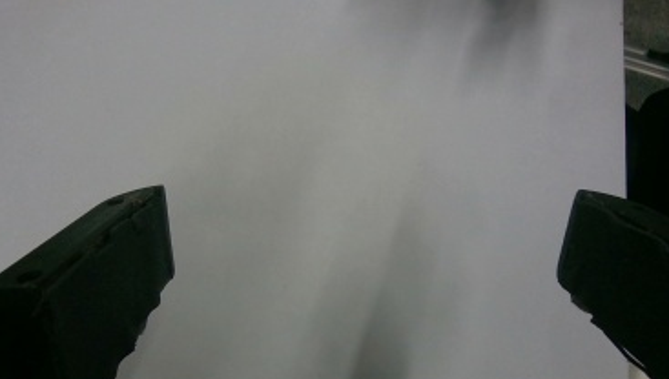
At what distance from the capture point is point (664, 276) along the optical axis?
0.067 metres

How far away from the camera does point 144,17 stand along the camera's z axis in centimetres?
23.3

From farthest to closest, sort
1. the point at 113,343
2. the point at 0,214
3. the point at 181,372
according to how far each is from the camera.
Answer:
the point at 0,214
the point at 181,372
the point at 113,343

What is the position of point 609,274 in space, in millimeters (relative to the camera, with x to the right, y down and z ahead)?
(53, 16, 77)

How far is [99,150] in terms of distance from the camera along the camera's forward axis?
0.189m

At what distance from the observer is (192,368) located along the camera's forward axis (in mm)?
148

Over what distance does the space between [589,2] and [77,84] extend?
0.324 meters

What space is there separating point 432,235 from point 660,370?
0.112 m

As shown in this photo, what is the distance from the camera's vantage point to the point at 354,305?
0.535ft

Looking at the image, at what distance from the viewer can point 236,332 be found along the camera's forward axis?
0.508 ft

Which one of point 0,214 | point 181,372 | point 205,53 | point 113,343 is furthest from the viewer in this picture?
point 205,53

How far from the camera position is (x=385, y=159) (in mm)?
197

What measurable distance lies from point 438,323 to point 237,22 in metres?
0.200

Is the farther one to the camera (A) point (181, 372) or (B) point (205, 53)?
(B) point (205, 53)

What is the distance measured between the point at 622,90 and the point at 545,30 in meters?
0.059

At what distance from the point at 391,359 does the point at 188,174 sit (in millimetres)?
122

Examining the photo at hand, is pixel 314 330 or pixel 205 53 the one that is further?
pixel 205 53

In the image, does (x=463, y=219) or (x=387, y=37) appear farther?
(x=387, y=37)

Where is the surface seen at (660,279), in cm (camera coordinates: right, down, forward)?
(5.5, 1.5, 6.8)

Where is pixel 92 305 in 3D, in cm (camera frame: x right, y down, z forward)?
(-4.0, 1.9, 6.3)

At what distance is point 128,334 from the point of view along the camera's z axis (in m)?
0.073

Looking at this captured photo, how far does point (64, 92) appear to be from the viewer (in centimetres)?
20.4

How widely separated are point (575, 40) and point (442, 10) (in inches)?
3.35
